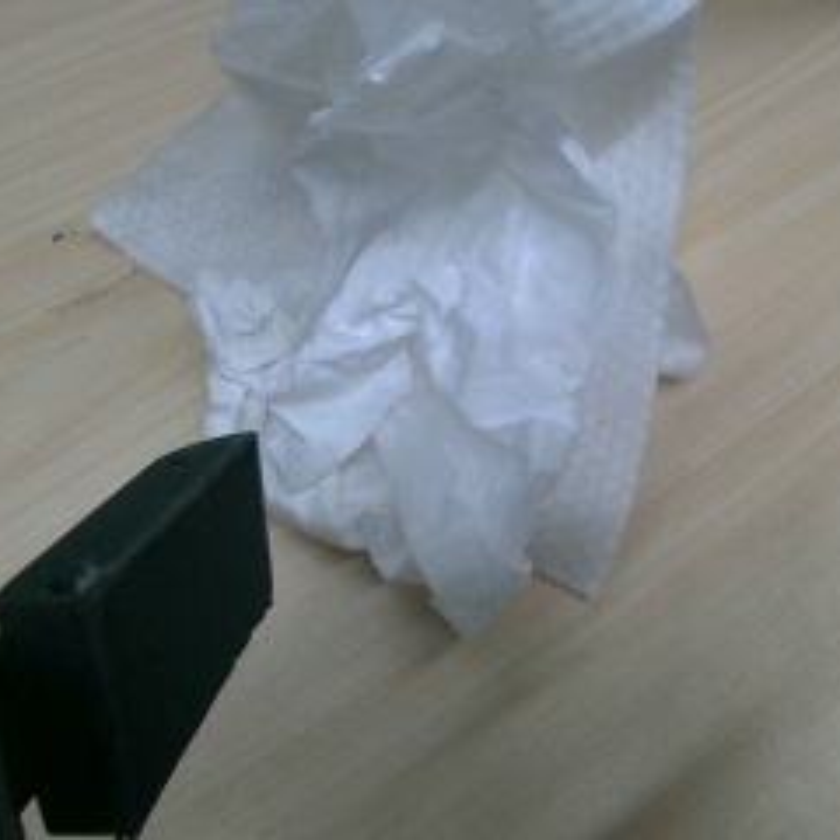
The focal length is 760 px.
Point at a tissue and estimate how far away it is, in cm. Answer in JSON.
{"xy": [446, 299], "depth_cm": 13.6}
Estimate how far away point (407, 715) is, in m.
0.130
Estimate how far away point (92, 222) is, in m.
0.192
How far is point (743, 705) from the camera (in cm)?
13.0
